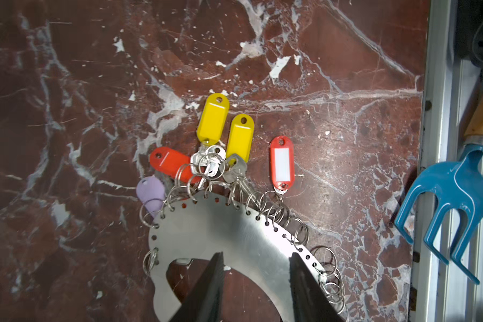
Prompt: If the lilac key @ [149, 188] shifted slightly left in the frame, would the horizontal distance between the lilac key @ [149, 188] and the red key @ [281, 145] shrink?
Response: no

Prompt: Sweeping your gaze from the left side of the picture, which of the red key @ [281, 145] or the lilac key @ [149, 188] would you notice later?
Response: the red key

